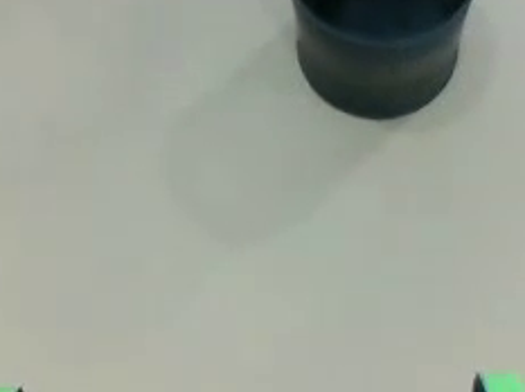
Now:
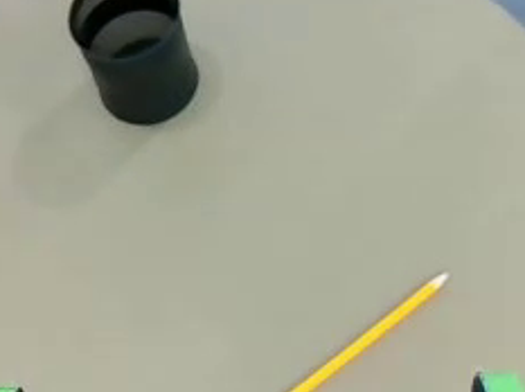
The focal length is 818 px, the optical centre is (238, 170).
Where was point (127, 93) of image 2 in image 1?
[371, 78]
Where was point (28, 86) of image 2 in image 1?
[180, 31]
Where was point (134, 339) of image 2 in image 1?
out of view
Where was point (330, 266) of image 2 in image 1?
out of view
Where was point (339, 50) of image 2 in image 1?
out of view
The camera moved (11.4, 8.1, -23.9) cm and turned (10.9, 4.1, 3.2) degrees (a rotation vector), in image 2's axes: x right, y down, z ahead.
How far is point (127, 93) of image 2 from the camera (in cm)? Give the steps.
Same point in image 1: (371, 78)
Lens distortion: small
Without the rotation = (371, 78) rotated by (-10.9, -4.1, -3.2) degrees = (310, 229)
Parallax in x = 310 - 127 = 183 px
Pixels from centre = 310 - 238 = 72 px
Depth = (focal length * move right - pixels from centre * move ahead) / parallax = (818 * 11.4 - 72 * (-23.9)) / 183 = (9325.2 - (-1720.8)) / 183 = 11046 / 183 = 60.4 cm
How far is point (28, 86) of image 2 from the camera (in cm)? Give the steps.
Same point in image 1: (180, 31)
Lens distortion: too large to triangulate
Depth: about 67.0 cm
